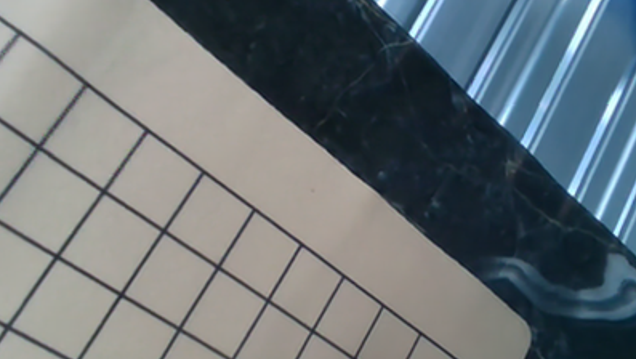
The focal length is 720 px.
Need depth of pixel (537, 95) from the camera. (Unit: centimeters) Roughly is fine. 33
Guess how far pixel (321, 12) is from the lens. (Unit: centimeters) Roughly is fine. 27
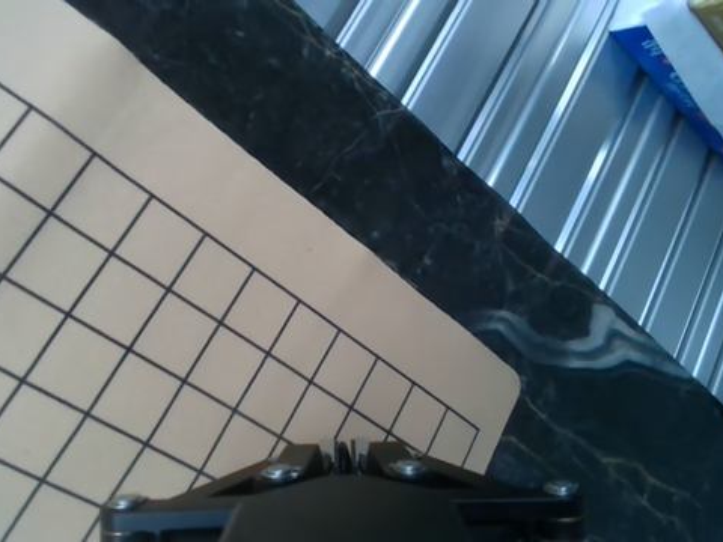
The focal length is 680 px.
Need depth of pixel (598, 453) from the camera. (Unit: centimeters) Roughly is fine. 36
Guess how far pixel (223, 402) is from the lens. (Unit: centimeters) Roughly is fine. 25
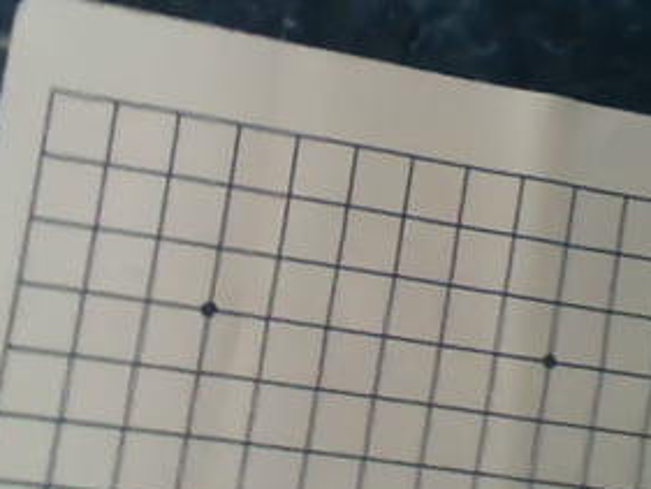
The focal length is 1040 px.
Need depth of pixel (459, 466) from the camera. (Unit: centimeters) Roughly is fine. 40
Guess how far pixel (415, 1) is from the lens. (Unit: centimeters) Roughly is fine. 41
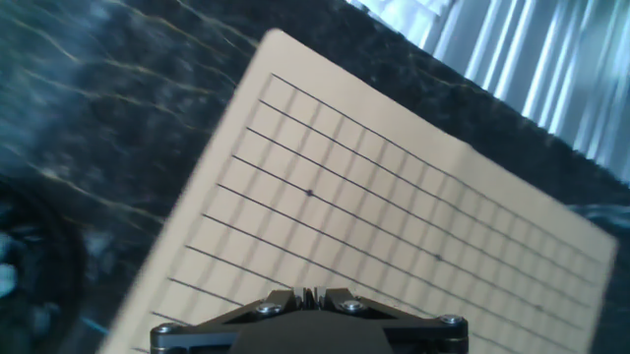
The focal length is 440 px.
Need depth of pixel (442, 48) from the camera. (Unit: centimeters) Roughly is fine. 41
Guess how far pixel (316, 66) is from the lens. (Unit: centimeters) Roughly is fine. 36
